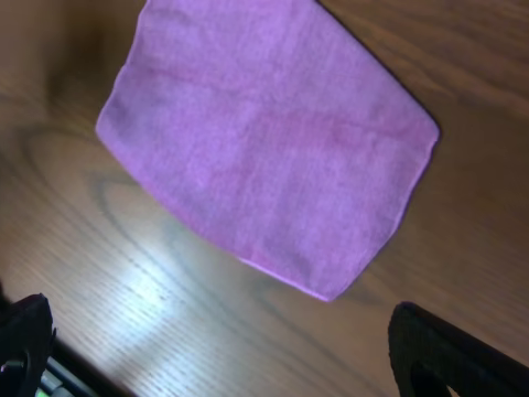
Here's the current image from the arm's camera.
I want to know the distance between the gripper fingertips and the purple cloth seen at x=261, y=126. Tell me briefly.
About 259 millimeters from the purple cloth.
